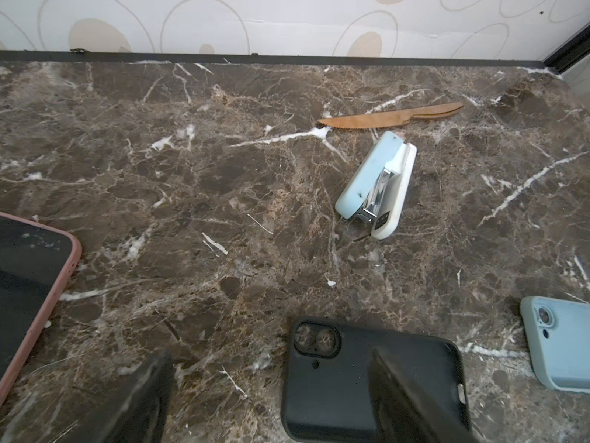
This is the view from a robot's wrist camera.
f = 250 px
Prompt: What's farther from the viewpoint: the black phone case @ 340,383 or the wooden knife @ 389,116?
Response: wooden knife

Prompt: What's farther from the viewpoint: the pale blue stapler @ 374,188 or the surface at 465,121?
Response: surface at 465,121

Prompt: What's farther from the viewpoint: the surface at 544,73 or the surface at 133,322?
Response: surface at 544,73

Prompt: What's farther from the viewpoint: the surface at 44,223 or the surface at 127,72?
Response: surface at 127,72

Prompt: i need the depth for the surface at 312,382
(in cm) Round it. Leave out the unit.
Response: 18

